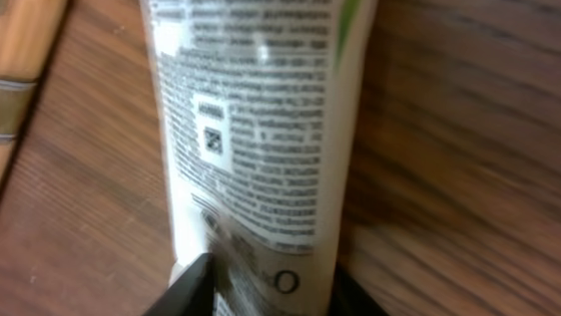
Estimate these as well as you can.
At what distance from the camera does the spot at <526, 115> appear? Roughly is fine. Reply in plain English. Answer: The spot at <526, 115> has a depth from the camera of 3 inches.
Please verify whether the lens is less than 6.8 inches from the spot at <283, 210>. Answer yes or no. Answer: yes
How far back from the lens is the spot at <421, 284>? Roughly is fine. Reply in plain English. Answer: The spot at <421, 284> appears at a camera distance of 4 inches.
